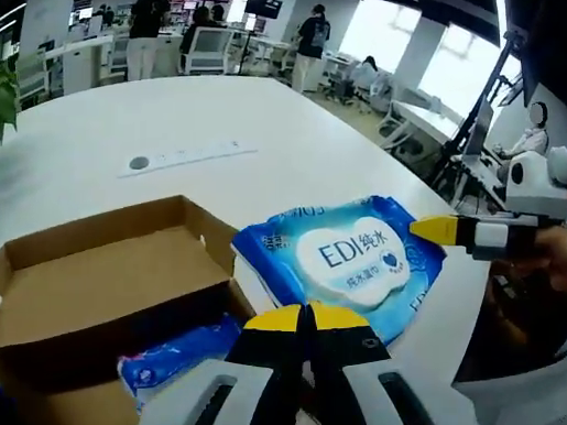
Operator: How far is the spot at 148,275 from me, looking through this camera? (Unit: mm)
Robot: Roughly 181 mm.
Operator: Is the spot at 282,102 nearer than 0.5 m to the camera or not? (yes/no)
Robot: no
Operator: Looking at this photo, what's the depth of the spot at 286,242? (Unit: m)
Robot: 0.152 m from the camera.
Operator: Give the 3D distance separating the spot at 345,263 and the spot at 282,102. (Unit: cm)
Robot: It comes to 74.5 cm.
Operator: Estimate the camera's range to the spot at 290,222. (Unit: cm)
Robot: I'd estimate 16.1 cm.
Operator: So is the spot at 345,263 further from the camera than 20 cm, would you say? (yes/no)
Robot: no
